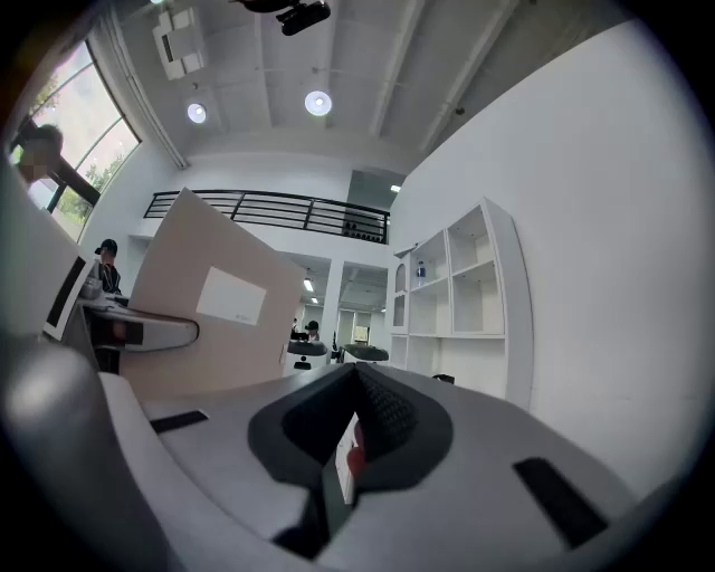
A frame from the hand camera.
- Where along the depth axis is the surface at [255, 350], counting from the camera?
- 22.3 centimetres.
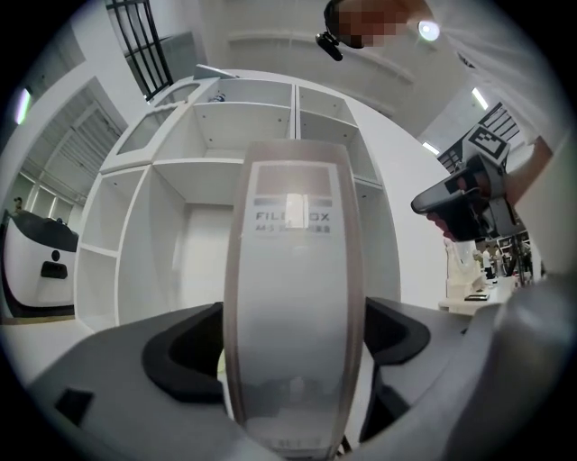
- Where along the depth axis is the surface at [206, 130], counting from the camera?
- 45.8 centimetres.
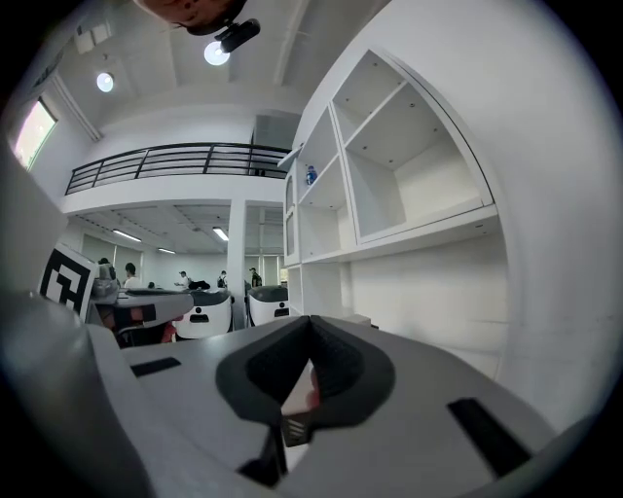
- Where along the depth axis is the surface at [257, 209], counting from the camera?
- 258.0 centimetres.
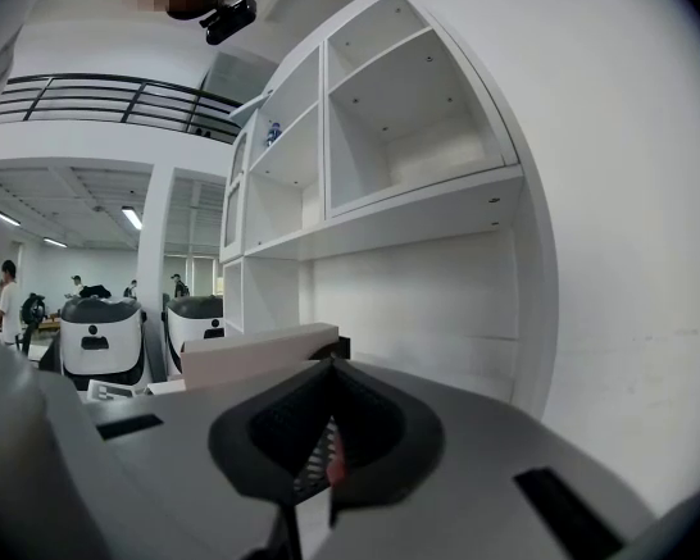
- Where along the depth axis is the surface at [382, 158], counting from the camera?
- 46.9 centimetres.
